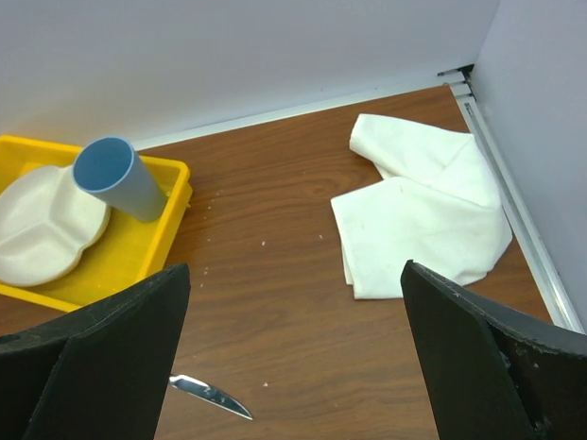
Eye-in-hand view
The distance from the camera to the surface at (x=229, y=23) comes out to 20.4 in.
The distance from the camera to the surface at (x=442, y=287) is 4.4 in.
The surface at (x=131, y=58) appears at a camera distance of 21.4 in.
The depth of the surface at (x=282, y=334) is 19.5 in.
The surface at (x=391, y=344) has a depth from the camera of 18.6 in.
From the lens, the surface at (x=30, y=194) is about 24.4 in away.
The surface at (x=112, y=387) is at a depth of 3.5 in.
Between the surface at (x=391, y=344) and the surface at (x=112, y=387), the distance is 17.2 in.
